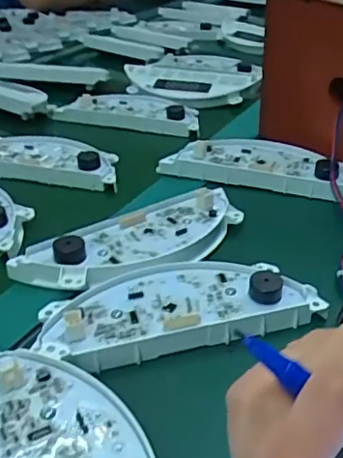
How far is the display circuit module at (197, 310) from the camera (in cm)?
34.8
